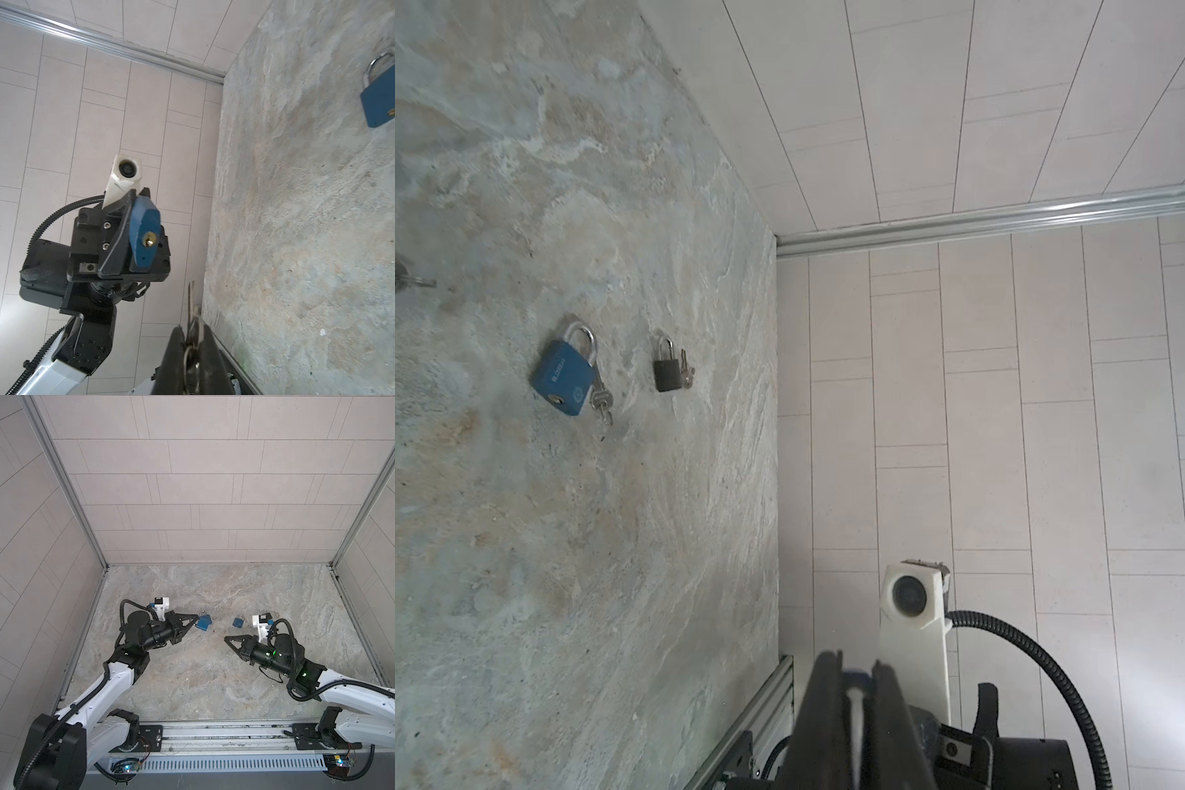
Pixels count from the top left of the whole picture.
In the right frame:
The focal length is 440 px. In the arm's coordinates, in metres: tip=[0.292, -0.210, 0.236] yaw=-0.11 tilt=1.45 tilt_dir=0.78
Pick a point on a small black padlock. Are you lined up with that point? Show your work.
Small black padlock: pixel (666, 372)
Where the gripper would land if lowered vertically: (832, 677)
Offset right in the image ≈ 0.234 m, after correcting for the viewing angle (in raw pixels, the point is left of the landing spot)
Offset up in the image ≈ 0.223 m
Image right, in the arm's axes = (cos(yaw), sin(yaw)) = (cos(-0.11), sin(-0.11)) = (0.994, -0.110)
Image up, in the arm's axes = (-sin(yaw), cos(yaw)) = (0.110, 0.994)
Move = offset right * image right + offset up * image up = 0.234 * (0.994, -0.110) + 0.223 * (0.110, 0.994) = (0.257, 0.196) m
Goal = tip + move = (0.292, -0.210) + (0.257, 0.196) = (0.549, -0.014) m
Distance to move = sqrt(0.257^2 + 0.196^2) = 0.323 m
Lined up (within 0.02 m)? 0.323 >= 0.02, so no
